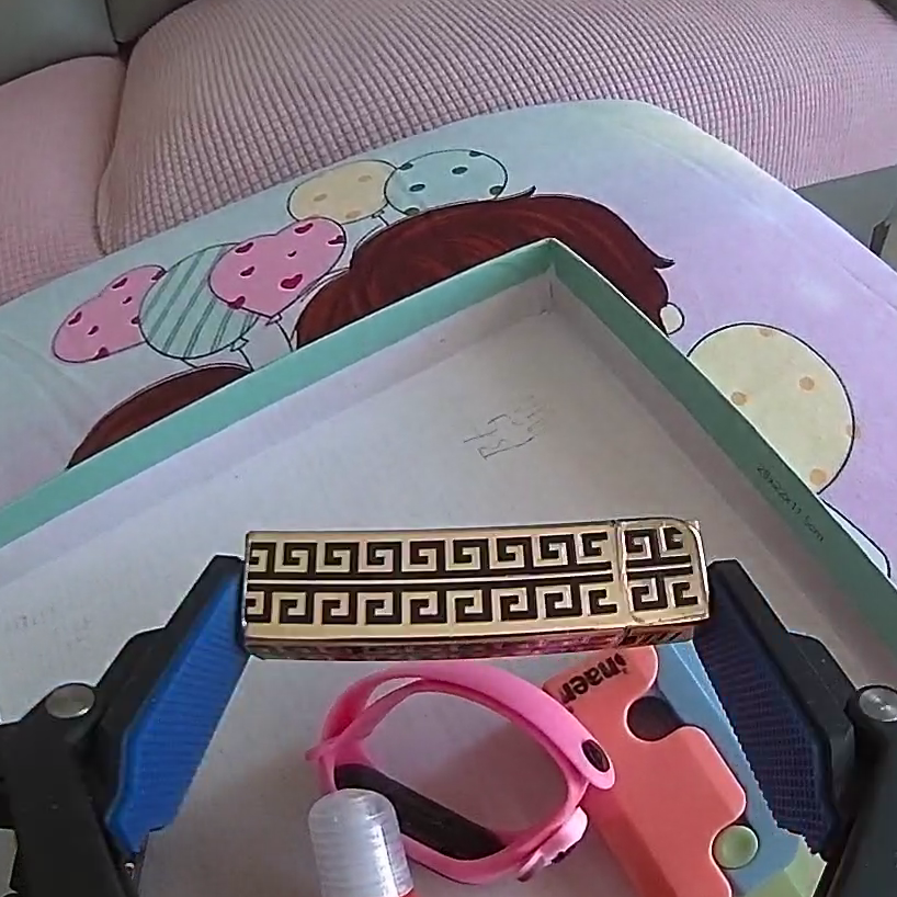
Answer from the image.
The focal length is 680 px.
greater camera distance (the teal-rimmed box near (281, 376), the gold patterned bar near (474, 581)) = teal-rimmed box
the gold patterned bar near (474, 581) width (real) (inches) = 1
